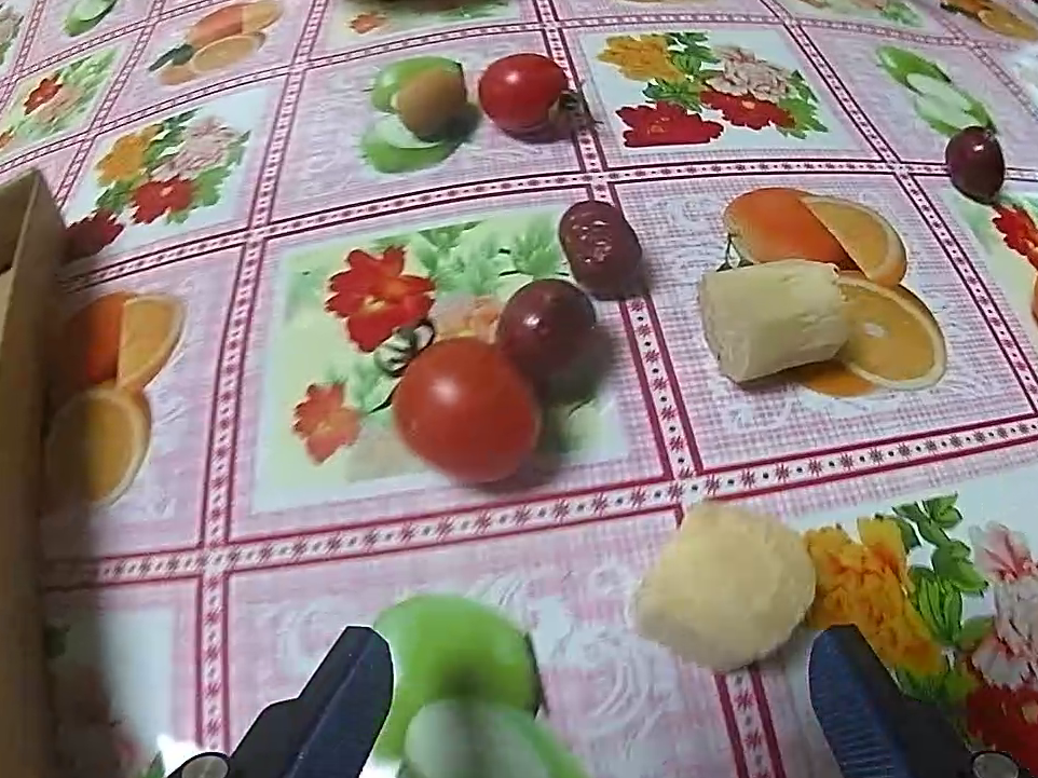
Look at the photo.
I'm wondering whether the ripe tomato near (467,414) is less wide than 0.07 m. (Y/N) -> Y.
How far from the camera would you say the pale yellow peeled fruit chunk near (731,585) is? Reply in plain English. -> In camera coordinates, the pale yellow peeled fruit chunk near (731,585) has a depth of 0.125 m.
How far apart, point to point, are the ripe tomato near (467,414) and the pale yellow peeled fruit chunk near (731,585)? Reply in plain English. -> Taking depth into account, the ripe tomato near (467,414) and the pale yellow peeled fruit chunk near (731,585) are 0.066 m apart.
